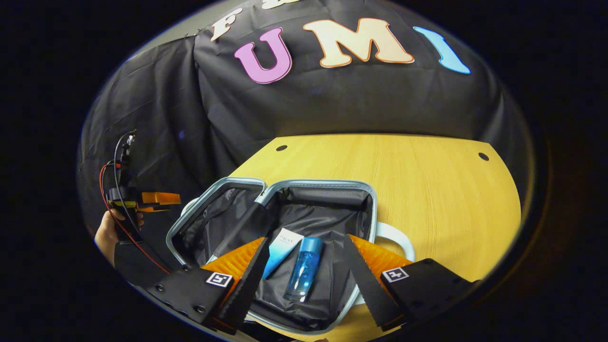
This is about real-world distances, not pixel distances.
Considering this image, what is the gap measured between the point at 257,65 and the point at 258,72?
41 millimetres

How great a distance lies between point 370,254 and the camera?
0.098 m

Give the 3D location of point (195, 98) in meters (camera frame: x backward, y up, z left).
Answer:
(-0.601, 0.499, 0.628)

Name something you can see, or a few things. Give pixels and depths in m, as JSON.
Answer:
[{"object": "white-and-blue tube", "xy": [283, 248], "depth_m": 0.267}, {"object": "white carry handle", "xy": [396, 237], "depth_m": 0.196}, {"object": "blue bottle", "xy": [304, 268], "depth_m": 0.211}]

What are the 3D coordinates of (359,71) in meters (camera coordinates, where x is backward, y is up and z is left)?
(-0.411, 0.430, -0.205)

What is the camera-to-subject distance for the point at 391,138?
0.519 m

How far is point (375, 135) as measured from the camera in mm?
557

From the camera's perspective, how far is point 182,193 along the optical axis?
701mm

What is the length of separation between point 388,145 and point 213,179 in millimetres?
937

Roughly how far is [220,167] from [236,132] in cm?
26.6

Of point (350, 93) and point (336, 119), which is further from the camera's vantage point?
point (336, 119)

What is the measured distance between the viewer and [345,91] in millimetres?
485

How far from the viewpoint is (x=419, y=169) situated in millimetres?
352

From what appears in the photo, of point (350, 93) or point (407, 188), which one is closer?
point (407, 188)

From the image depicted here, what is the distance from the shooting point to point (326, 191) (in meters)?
0.313

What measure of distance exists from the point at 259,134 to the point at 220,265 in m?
0.761

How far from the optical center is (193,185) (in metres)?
0.736
